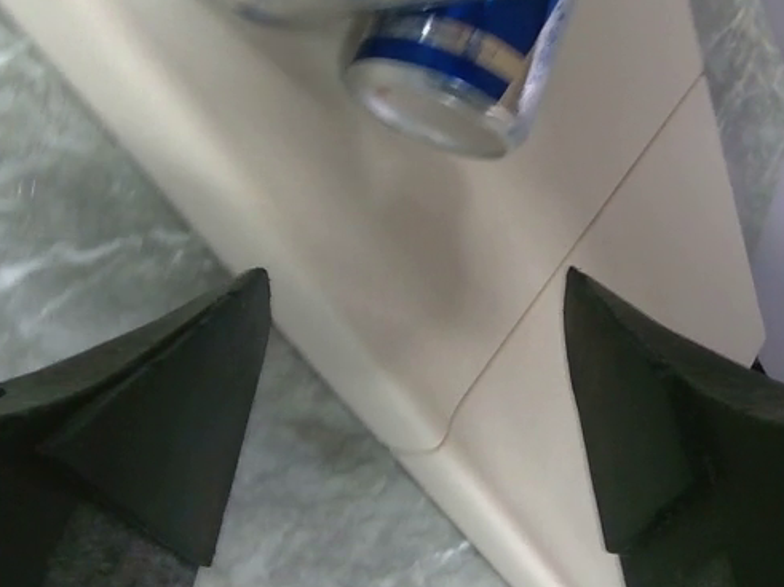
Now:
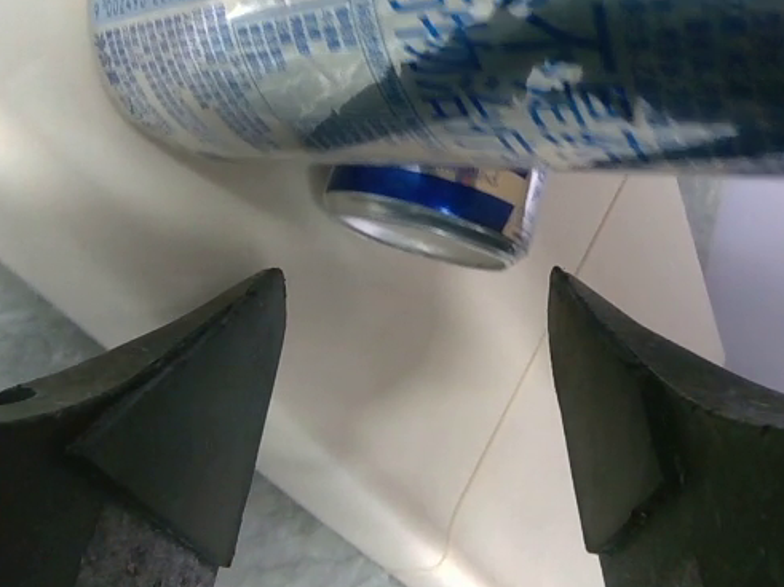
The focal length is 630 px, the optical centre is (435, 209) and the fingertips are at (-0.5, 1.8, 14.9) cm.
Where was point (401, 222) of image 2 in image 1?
[410, 105]
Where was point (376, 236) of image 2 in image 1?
[390, 124]
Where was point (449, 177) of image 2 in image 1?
[455, 52]
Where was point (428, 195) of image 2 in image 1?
[433, 70]
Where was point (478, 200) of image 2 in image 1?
[477, 76]
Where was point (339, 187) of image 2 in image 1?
[355, 58]
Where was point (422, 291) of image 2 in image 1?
[434, 184]
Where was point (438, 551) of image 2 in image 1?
[438, 436]
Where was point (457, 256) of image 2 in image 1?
[461, 144]
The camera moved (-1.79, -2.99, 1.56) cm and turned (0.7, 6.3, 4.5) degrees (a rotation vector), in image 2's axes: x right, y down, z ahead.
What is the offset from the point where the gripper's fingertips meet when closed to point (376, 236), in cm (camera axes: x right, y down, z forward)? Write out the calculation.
In image 1: (390, 124)
Lens distortion: small
Corrected for the turn = (390, 124) rotated by (-0.7, -6.3, -4.5) degrees = (313, 137)
Shift in y = 137 - 236 = -99 px
Pixels from centre = 137 - 209 = -72 px
Depth = (focal length × move down - pixels from centre × move ahead) / shift = (630 × (-2.99) - (-72) × 1.56) / (-99) = (-1883.7 - (-112.32)) / (-99) = -1771.38 / (-99) = 17.9 cm
Right of the camera = (x - centre x) × depth / focal length = (376 - 435) × 17.9 / 630 = -1.7 cm
Down from the camera = (y - centre y) × depth / focal length = (236 - 209) × 17.9 / 630 = 0.8 cm
Offset = (right, down, depth) - fingertips = (-1.7, 0.8, 17.9) - (-0.5, 1.8, 14.9) = (-1.2, -1.0, 3.0) cm
Between the fingers? no
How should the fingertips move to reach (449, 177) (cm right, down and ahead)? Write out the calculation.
In image 1: (455, 52)
Lens distortion: small
Corrected for the turn = (455, 52) rotated by (-0.7, -6.3, -4.5) degrees = (374, 61)
Shift in y = 61 - 177 = -116 px
Pixels from centre = 61 - 209 = -148 px
Depth = (focal length × move down - pixels from centre × move ahead) / shift = (630 × (-2.99) - (-148) × 1.56) / (-116) = (-1883.7 - (-230.88)) / (-116) = -1652.82 / (-116) = 14.2 cm
Right of the camera = (x - centre x) × depth / focal length = (449 - 435) × 14.2 / 630 = 0.3 cm
Down from the camera = (y - centre y) × depth / focal length = (177 - 209) × 14.2 / 630 = -0.7 cm
Offset = (right, down, depth) - fingertips = (0.3, -0.7, 14.2) - (-0.5, 1.8, 14.9) = (0.8, -2.5, -0.7) cm
Between the fingers? no
